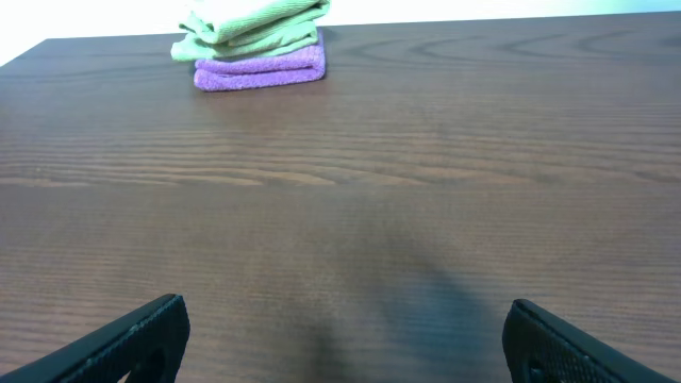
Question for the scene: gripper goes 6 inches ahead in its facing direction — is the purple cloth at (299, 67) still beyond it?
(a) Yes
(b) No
(a) Yes
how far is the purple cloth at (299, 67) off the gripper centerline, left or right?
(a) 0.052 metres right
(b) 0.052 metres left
(b) 0.052 metres left
